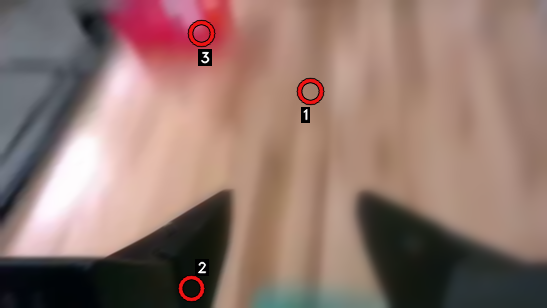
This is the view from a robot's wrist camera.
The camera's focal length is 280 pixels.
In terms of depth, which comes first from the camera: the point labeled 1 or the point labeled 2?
the point labeled 2

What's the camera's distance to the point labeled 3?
about 0.426 m

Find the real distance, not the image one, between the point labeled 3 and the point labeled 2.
about 0.433 m

